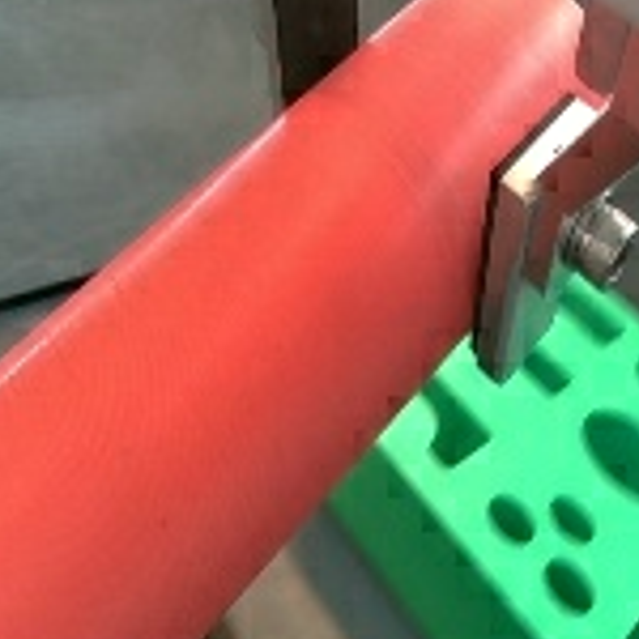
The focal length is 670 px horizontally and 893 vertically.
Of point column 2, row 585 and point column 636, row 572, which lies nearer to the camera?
Closer: point column 2, row 585
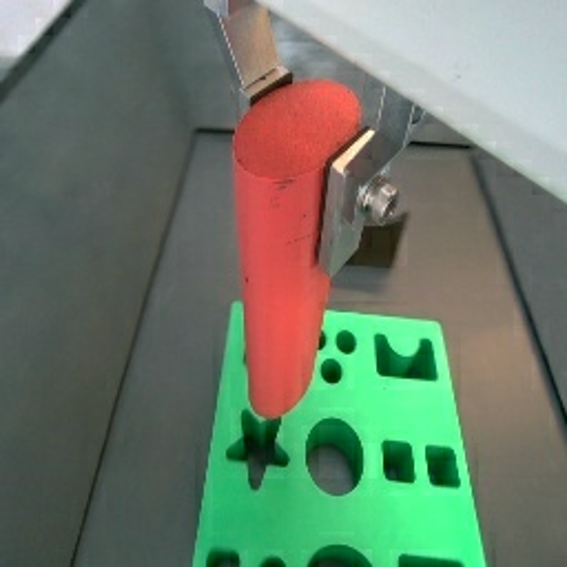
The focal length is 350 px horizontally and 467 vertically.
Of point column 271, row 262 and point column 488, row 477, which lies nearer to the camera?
Closer: point column 271, row 262
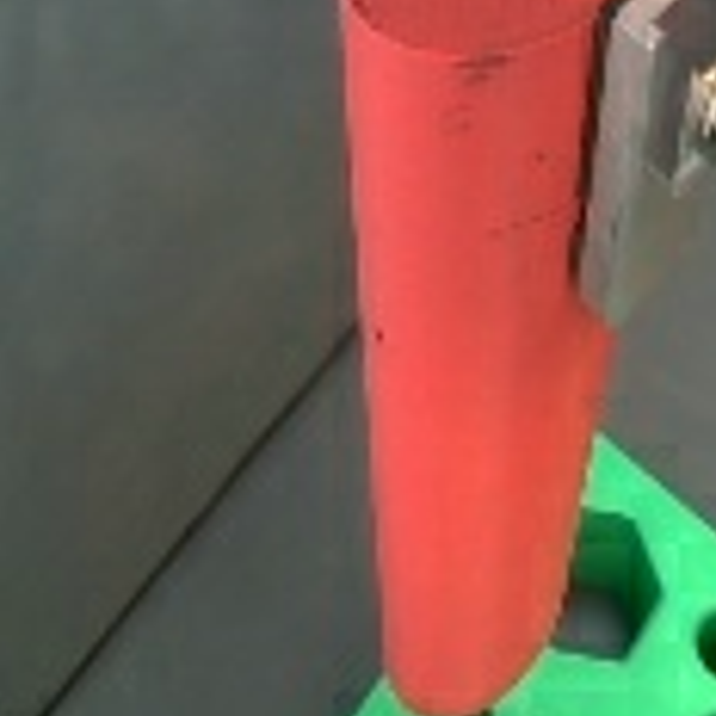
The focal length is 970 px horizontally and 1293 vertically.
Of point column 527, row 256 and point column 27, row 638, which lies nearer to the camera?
Closer: point column 527, row 256
